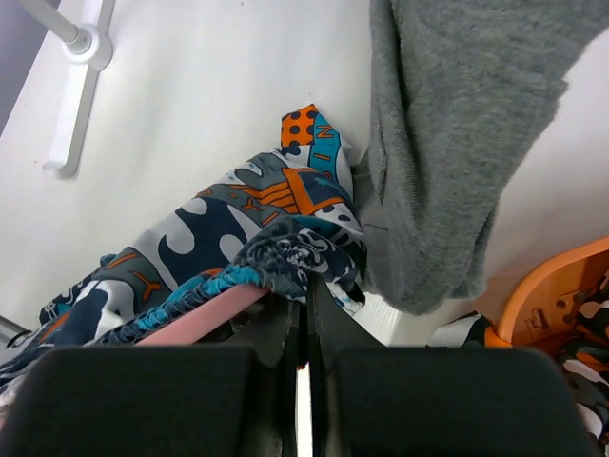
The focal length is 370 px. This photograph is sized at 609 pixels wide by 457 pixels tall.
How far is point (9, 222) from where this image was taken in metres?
0.52

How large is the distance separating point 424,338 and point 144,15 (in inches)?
22.37

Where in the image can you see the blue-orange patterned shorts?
[238, 228]

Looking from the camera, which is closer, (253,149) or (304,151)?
(304,151)

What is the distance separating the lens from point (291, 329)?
0.09m

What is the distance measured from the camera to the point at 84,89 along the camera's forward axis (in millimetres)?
501

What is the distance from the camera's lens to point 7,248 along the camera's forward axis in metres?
0.52

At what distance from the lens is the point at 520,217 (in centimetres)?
42.1

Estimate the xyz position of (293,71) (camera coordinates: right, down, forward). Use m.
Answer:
(-0.019, -0.207, 0.478)

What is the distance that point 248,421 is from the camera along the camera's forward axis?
0.04 meters

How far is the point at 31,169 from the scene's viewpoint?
0.52m

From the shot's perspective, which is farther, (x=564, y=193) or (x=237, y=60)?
(x=237, y=60)

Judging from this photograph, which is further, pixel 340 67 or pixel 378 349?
pixel 340 67

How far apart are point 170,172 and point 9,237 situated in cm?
25.4

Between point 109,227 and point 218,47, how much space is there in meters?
0.28

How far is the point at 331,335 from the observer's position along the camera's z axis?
0.08 m

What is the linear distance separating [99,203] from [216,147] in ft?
0.59

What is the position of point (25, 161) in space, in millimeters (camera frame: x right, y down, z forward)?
(-402, -101, 523)
